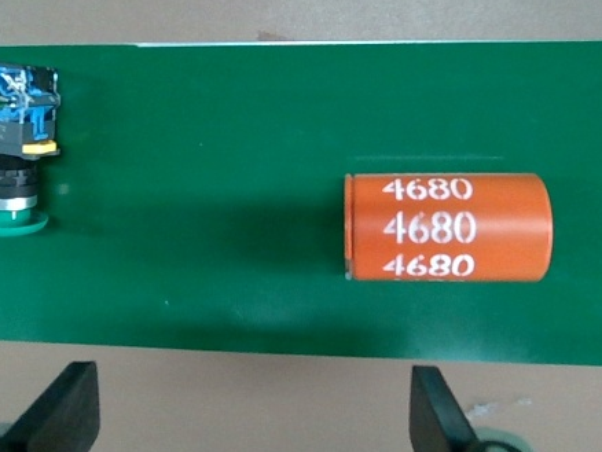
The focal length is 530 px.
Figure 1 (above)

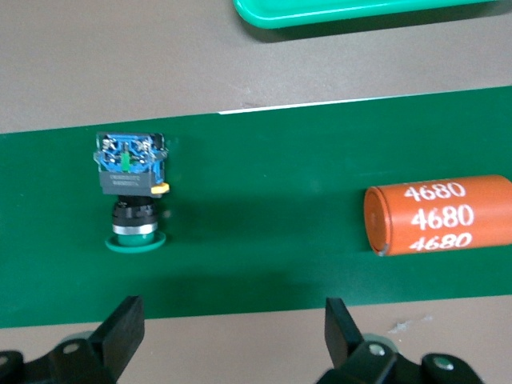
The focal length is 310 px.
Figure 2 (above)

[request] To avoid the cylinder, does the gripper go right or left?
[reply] Left
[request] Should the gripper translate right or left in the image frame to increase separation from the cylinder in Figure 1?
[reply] Left
